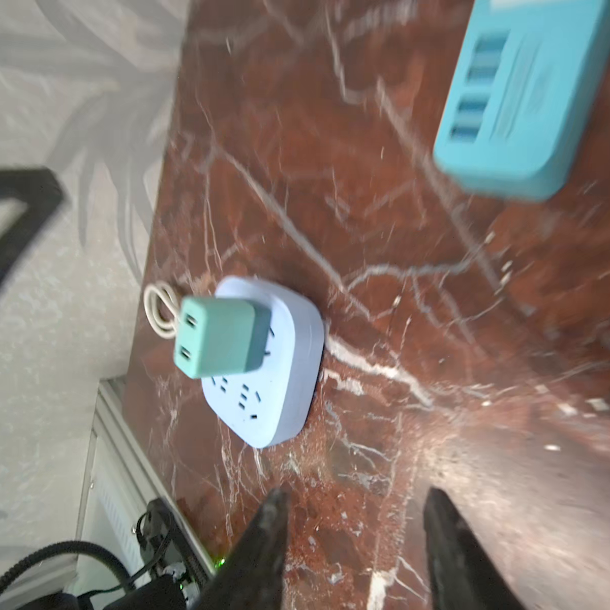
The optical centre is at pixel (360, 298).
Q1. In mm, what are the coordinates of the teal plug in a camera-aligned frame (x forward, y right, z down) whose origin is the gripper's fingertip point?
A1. (102, -72, -40)

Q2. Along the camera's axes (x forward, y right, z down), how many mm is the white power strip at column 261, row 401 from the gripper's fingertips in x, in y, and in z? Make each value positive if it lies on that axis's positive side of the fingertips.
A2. (130, -58, 7)

